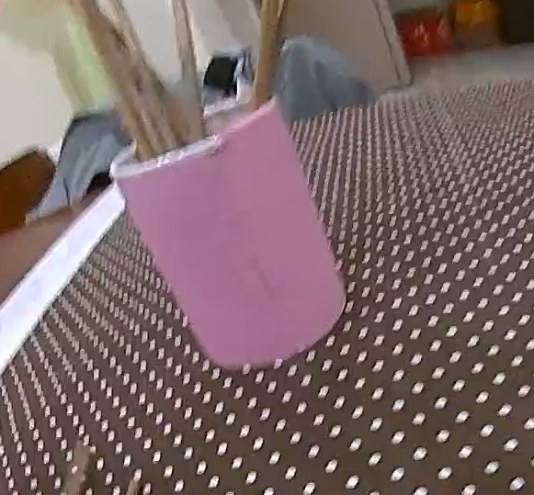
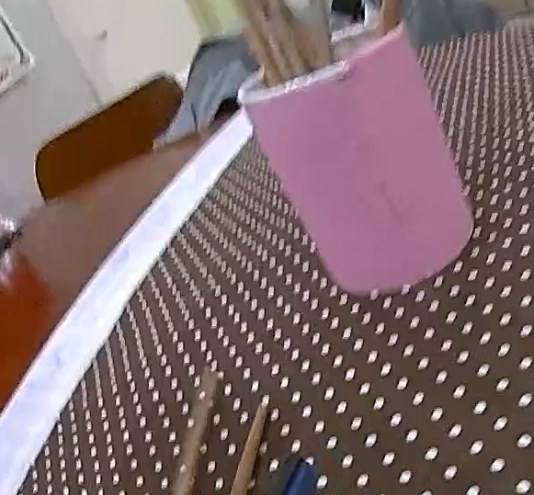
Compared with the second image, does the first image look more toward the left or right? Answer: right
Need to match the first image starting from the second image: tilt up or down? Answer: up
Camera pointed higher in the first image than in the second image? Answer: yes
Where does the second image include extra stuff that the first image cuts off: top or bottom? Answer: bottom
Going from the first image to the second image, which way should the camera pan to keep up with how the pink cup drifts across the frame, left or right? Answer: right
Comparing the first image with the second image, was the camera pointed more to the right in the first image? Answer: yes
